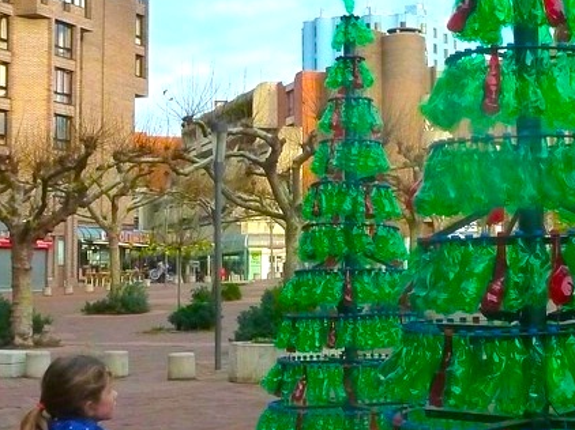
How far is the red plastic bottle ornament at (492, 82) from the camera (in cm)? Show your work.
Opposite edges: (495, 49), (490, 116)
Actual size ≈ 29.6 cm
Apparent size = √((495 - 490)² + (116 - 49)²) = 67 px
Focal length ≈ 1240 px
Depth = focal length · actual size / apparent size = 1240 · 29.6 / 67 = 547.8 cm
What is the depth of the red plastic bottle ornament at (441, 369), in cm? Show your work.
Opposite edges: (449, 328), (434, 407)
Actual size ≈ 34.7 cm
Apparent size = √((449 - 434)² + (407 - 328)²) = 80 px
Depth = focal length · actual size / apparent size = 1240 · 34.7 / 80 = 537.9 cm
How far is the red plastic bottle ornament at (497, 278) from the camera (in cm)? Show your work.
Opposite edges: (505, 239), (485, 315)
Actual size ≈ 33.7 cm
Apparent size = √((505 - 485)² + (315 - 239)²) = 79 px
Depth = focal length · actual size / apparent size = 1240 · 33.7 / 79 = 529.0 cm
